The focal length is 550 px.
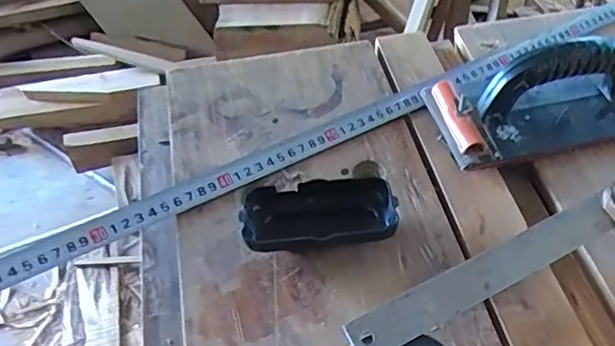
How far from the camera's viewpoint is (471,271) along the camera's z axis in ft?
1.18

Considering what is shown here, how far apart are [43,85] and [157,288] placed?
70.30 inches

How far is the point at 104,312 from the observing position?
1.44 m

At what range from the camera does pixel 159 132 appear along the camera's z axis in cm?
54.2

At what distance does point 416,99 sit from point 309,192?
15.4cm

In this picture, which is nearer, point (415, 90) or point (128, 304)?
point (415, 90)

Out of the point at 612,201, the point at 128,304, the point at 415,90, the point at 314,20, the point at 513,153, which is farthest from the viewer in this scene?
the point at 314,20

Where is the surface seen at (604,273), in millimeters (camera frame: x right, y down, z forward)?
(218, 73, 373)

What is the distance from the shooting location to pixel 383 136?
1.588 feet

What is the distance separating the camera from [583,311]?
0.37 m

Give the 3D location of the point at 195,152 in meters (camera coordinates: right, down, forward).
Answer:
(-0.095, -0.017, 0.497)

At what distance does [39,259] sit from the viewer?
0.42 meters

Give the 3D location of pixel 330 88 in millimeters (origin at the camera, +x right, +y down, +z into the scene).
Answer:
(24, -80, 531)

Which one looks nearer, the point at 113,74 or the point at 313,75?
the point at 313,75

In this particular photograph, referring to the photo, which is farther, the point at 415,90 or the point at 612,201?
the point at 415,90

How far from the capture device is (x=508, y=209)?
41.8 cm

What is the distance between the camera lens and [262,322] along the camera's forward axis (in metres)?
0.37

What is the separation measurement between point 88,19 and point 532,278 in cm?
227.8

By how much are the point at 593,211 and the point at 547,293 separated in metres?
0.07

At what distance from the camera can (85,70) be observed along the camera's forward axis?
78.87 inches

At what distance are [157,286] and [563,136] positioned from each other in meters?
0.36

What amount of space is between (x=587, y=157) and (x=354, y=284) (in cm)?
23.8

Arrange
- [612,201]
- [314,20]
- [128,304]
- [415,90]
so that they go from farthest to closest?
1. [314,20]
2. [128,304]
3. [415,90]
4. [612,201]
